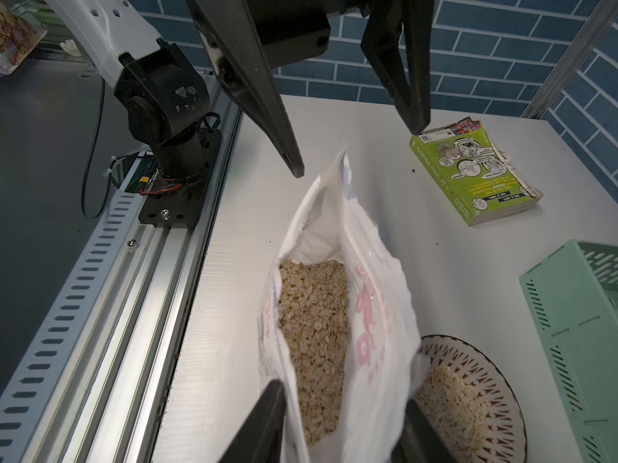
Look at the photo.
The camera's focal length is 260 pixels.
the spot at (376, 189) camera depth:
43.4 cm.
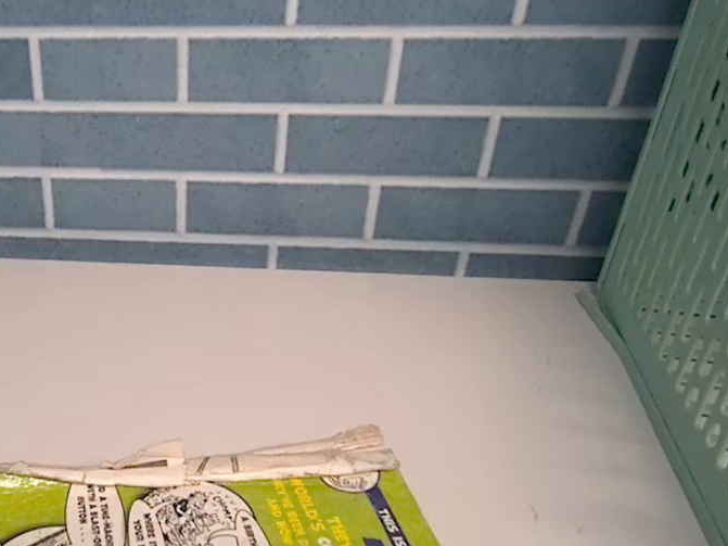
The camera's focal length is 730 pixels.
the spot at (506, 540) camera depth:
30.0 cm.
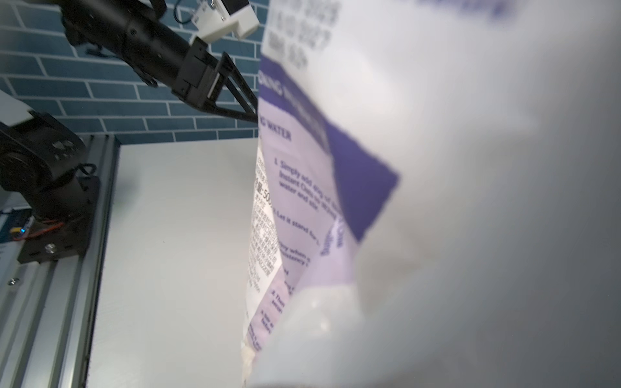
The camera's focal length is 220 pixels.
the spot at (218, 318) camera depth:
31.0 cm.
